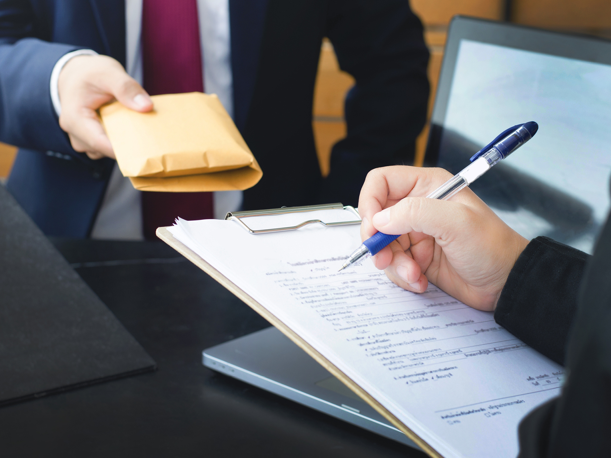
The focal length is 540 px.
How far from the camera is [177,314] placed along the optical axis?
2.14 ft

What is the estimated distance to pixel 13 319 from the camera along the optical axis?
21.3 inches

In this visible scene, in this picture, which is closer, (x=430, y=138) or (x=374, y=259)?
(x=374, y=259)

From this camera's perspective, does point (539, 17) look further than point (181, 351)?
Yes

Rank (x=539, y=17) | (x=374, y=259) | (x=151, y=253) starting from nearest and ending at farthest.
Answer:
(x=374, y=259), (x=151, y=253), (x=539, y=17)

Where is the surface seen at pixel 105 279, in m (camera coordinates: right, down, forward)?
(-0.28, 0.07, 0.74)

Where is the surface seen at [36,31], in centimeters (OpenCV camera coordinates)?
(-52, -38, 103)

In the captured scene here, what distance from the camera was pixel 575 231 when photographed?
0.54 m

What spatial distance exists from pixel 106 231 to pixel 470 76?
807mm

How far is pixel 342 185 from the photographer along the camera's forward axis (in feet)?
4.08

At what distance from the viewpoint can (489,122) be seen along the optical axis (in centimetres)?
63

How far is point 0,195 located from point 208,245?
52 centimetres

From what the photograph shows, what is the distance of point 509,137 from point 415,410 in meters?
0.26

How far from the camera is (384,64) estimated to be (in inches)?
49.5

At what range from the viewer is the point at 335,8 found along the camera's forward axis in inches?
47.8

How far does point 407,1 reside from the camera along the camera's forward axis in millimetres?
1253

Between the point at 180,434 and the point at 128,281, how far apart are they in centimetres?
35

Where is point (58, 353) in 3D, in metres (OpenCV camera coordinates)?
(-0.23, 0.12, 0.51)

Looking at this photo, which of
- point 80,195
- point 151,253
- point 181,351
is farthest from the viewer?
point 80,195

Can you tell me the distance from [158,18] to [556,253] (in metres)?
0.84

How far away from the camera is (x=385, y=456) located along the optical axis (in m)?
0.43

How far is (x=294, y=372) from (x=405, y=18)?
3.27 feet
